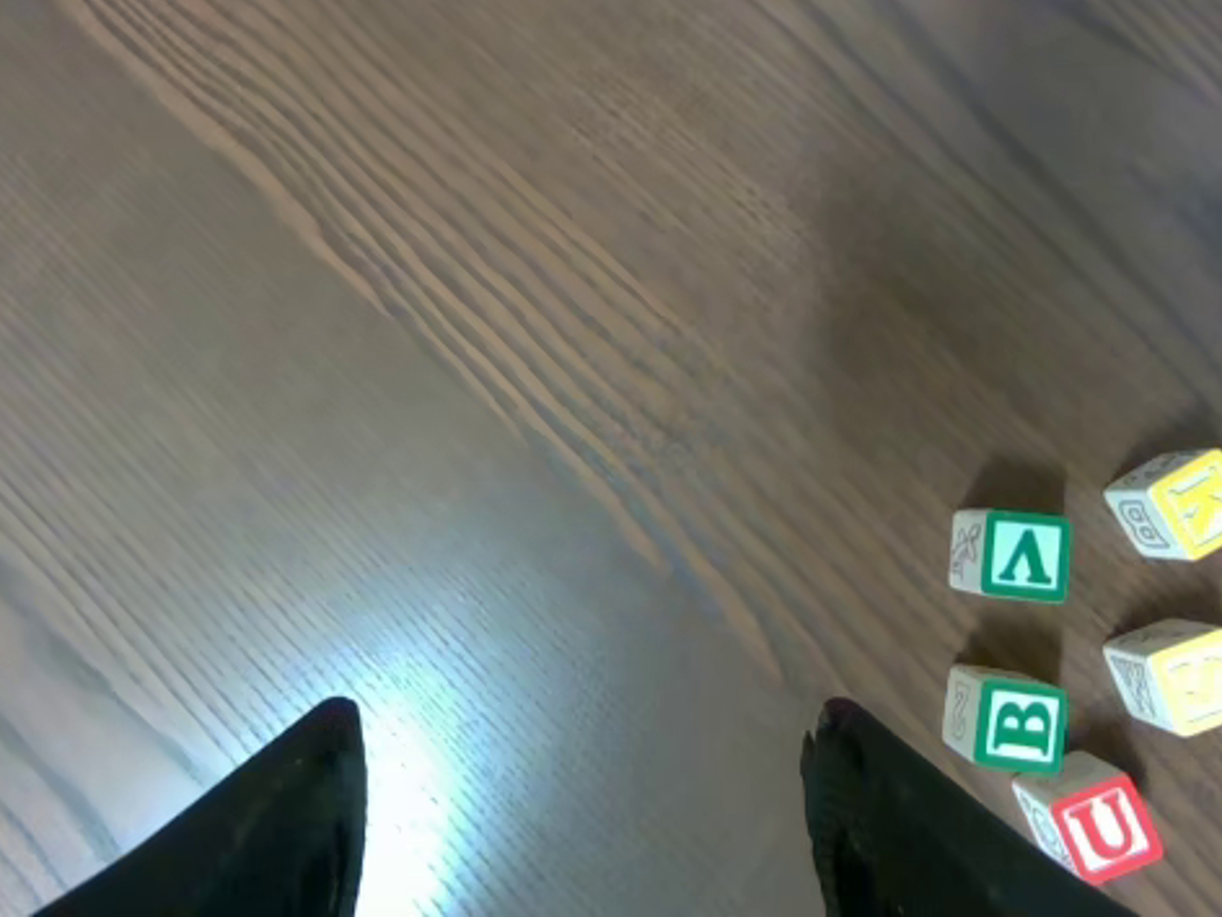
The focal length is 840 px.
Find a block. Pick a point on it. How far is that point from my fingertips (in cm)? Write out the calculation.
Where the fingertips would meet: pixel (570, 750), depth ~ 9.5 cm
Block: pixel (1174, 659), depth ~ 29.0 cm
Forward = object depth - fingertip depth = 29.0 - 9.5 = 19.5 cm
Right of the fingertips ~ 20.8 cm
Down from the fingertips ~ 3.8 cm
Straight-line distance = sqrt(forward**2 + right**2 + down**2) = sqrt(19.5**2 + 20.8**2 + 3.8**2) = 28.8 cm
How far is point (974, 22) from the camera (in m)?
0.343
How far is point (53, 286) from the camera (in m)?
0.360
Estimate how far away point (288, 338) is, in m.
0.351
